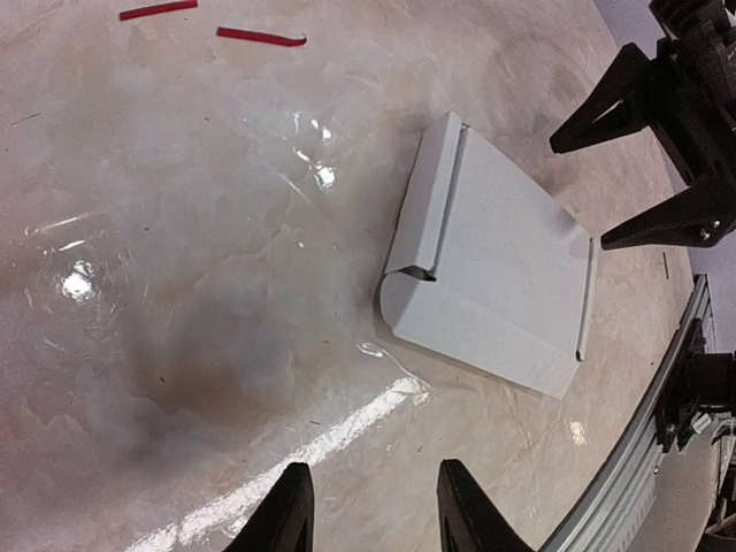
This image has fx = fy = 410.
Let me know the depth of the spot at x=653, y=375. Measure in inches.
13.1in

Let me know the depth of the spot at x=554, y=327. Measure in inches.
7.8in

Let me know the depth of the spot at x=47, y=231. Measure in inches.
4.3in

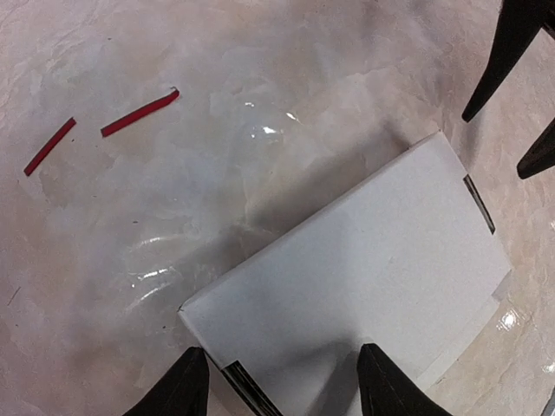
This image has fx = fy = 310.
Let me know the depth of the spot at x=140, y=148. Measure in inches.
4.9in

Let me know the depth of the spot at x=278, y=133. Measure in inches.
5.4in

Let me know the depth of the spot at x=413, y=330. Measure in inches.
4.0in

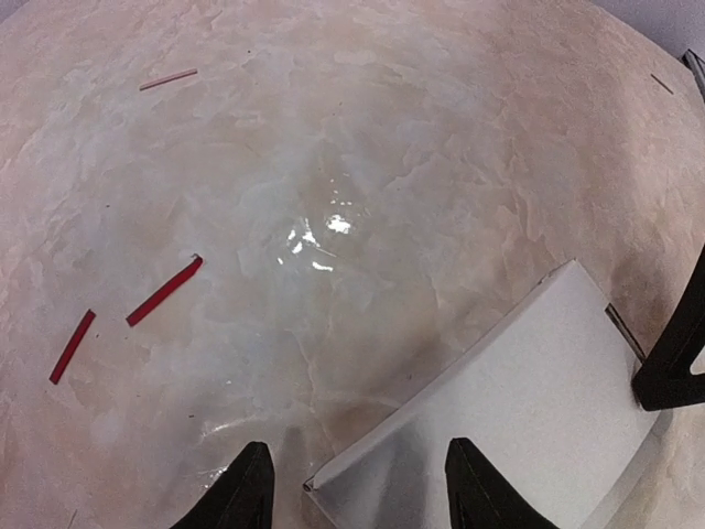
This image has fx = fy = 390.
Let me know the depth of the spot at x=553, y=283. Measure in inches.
5.3in

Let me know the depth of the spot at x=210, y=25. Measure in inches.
8.4in

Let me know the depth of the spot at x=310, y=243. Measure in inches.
6.3in

